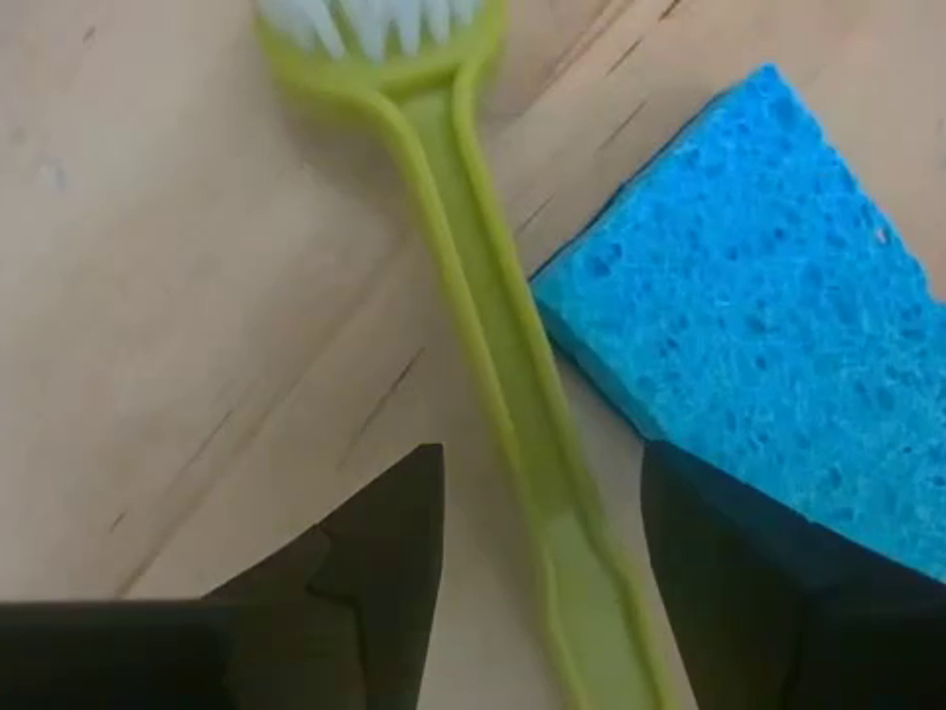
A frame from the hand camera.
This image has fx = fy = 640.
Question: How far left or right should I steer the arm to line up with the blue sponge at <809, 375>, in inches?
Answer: 2.0in right

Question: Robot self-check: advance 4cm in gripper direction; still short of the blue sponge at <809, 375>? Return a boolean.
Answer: false

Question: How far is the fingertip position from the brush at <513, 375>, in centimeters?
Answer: 1.8cm

